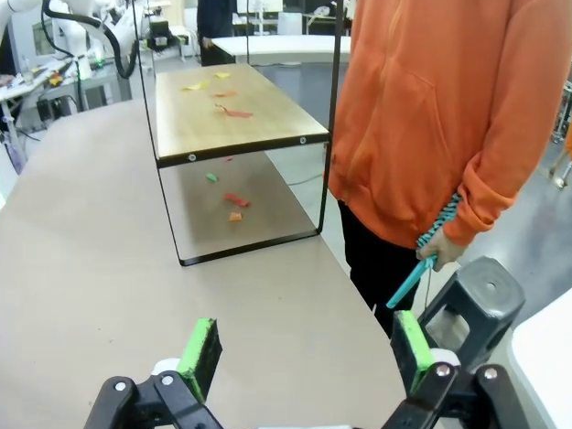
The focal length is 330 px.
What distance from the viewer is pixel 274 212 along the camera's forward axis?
1.666 ft

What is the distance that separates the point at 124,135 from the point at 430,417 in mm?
888

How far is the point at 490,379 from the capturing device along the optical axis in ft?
0.26

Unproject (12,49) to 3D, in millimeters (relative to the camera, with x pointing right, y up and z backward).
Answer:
(-3290, 2047, -2673)

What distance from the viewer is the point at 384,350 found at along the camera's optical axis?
0.32 m

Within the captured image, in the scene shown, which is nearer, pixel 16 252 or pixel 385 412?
pixel 385 412

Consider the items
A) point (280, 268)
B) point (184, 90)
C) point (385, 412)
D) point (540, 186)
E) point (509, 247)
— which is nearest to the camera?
point (385, 412)

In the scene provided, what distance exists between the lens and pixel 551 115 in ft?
1.13

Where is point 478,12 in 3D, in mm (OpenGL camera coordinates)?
(264, 278, -343)

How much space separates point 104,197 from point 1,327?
0.32m

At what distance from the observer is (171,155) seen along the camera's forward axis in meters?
0.34

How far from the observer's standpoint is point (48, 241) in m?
0.48

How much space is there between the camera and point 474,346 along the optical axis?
3.116 ft

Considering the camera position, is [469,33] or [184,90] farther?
[184,90]

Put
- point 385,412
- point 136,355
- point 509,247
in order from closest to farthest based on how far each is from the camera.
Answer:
1. point 385,412
2. point 136,355
3. point 509,247

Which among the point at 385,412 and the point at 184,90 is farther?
the point at 184,90

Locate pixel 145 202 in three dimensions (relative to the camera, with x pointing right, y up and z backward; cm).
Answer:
(-24.6, 2.2, -54.9)

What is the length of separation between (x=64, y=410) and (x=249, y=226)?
35.1cm

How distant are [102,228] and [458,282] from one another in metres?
1.01

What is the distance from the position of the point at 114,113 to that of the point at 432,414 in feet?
3.61

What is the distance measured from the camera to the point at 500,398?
7.1 cm

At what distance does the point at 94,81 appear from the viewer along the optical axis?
1.89m

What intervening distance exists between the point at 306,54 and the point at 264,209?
110.0 cm
